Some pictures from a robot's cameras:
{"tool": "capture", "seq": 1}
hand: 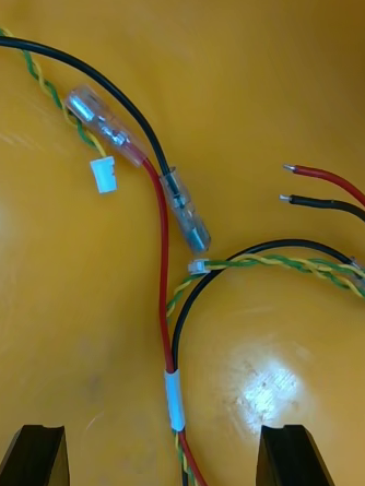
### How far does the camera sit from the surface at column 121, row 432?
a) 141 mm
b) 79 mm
a

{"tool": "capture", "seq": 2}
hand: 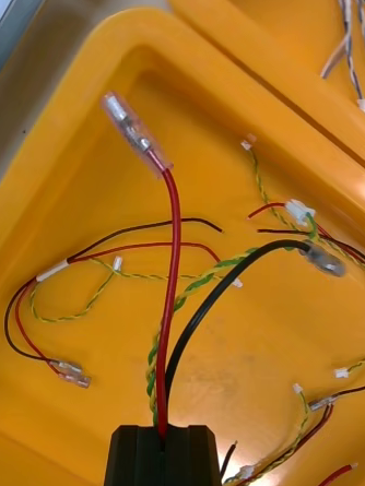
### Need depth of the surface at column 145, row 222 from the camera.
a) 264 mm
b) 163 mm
a

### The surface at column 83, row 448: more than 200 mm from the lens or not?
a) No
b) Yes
b

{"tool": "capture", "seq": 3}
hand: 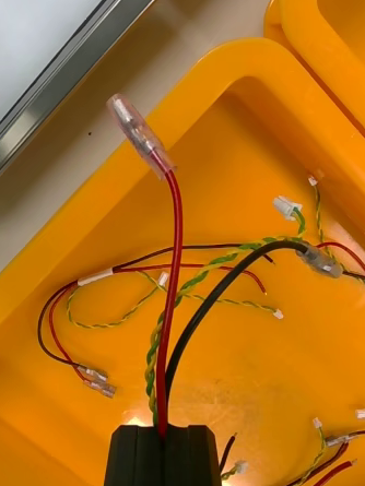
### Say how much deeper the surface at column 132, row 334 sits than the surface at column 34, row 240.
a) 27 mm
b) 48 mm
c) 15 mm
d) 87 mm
d

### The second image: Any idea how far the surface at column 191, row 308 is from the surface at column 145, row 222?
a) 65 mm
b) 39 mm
a

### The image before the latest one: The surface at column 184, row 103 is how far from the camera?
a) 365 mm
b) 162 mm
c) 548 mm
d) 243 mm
d

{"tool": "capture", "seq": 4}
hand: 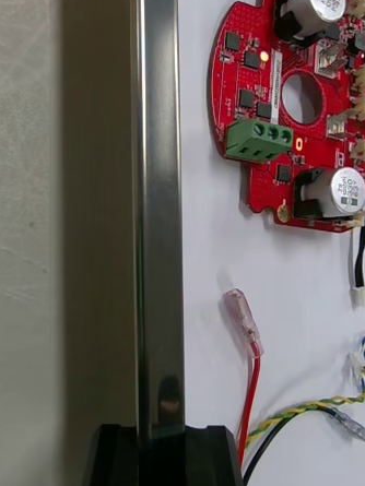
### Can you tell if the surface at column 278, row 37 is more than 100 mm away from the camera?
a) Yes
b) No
a

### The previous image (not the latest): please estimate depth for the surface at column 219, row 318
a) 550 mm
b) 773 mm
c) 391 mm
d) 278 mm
d

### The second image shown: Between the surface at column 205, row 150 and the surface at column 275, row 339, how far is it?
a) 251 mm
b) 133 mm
b

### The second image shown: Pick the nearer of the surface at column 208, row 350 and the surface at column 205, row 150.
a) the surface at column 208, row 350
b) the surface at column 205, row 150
b

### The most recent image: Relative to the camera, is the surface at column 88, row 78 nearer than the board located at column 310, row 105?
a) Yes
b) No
a

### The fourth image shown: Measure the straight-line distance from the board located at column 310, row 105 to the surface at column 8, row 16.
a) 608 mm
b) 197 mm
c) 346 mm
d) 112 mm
d

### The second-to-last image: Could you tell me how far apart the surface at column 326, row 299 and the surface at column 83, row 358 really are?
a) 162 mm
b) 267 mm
a

